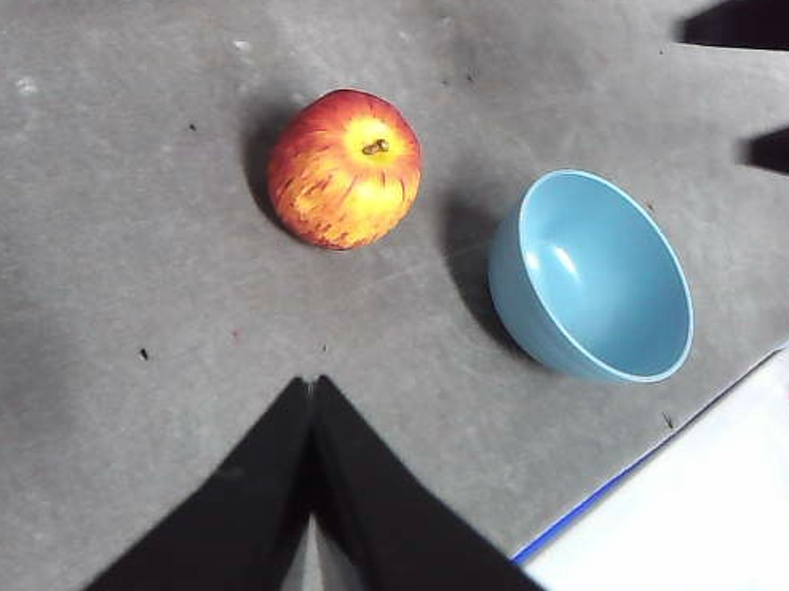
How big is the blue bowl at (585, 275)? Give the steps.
Physical size ≈ 11.0 cm
Endpoints: (516, 211), (674, 369)
Apparent size = √((674 - 516)² + (369 - 211)²) = 223 px
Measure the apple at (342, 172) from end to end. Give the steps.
Physical size ≈ 7.8 cm
Endpoints: (287, 228), (400, 115)
Apparent size = √((400 - 287)² + (228 - 115)²) = 160 px
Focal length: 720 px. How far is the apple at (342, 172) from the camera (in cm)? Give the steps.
Distance from the camera = focal length · physical size / apparent size = 720 · 7.8 / 160 = 35.1 cm
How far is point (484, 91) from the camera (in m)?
0.504
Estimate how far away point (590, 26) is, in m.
0.610
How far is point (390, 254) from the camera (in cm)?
40.1
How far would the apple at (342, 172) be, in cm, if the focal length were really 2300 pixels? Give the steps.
Distance from the camera = focal length · physical size / apparent size = 2300 · 7.8 / 160 = 112.1 cm
